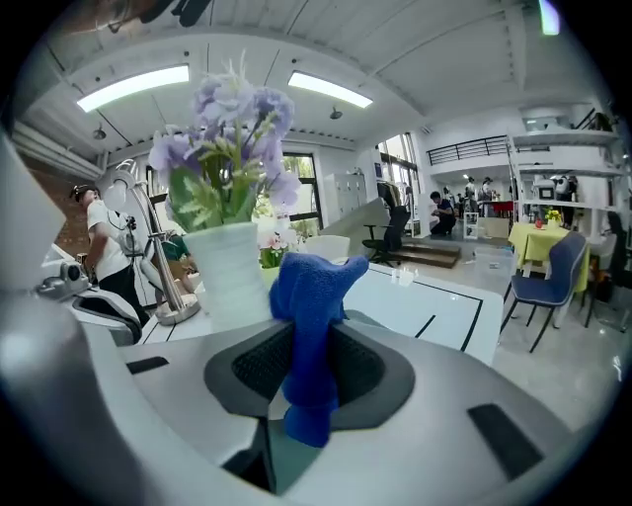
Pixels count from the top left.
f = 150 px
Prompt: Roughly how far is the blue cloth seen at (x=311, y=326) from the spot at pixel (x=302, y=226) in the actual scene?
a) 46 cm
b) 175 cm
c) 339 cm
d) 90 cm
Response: c

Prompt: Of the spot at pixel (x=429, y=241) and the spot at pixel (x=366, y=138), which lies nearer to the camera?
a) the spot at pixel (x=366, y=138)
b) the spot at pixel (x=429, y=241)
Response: b

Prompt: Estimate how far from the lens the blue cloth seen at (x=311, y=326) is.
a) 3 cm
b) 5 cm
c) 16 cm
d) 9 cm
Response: d

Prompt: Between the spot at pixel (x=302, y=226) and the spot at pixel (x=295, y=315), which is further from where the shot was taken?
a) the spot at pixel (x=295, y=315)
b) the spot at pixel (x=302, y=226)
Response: b

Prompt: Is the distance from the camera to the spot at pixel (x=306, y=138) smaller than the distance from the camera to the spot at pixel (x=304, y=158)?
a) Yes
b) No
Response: a

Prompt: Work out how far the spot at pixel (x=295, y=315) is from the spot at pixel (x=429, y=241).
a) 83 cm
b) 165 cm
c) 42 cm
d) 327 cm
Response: d

